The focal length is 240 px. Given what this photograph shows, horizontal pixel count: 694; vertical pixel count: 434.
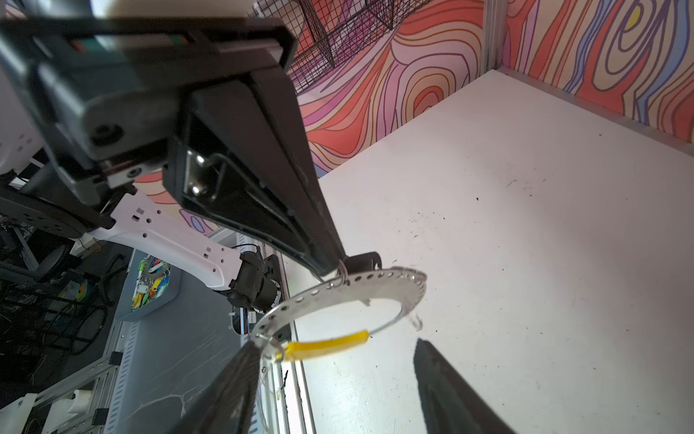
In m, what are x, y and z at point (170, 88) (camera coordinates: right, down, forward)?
(-0.047, -0.035, 0.071)

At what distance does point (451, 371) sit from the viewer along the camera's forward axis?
0.243ft

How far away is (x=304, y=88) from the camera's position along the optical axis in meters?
0.59

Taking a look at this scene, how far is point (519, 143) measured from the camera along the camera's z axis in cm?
50.4

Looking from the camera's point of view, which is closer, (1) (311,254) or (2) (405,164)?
(1) (311,254)

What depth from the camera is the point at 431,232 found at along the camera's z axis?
0.48 metres

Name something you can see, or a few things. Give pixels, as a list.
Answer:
- yellow segment (326,348)
- keyring (376,279)

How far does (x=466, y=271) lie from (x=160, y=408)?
2.187 ft

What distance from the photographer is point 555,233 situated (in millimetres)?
393

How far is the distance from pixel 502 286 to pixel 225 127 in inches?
17.74

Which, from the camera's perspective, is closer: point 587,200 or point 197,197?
point 197,197

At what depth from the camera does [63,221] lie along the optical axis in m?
0.25

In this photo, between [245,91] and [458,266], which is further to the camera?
[458,266]

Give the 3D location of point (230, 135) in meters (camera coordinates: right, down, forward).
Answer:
(-0.034, -0.025, 0.080)

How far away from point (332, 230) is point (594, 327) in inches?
16.80

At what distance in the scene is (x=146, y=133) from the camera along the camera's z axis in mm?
76

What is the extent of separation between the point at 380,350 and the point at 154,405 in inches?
19.87

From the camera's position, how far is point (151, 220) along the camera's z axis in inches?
12.87
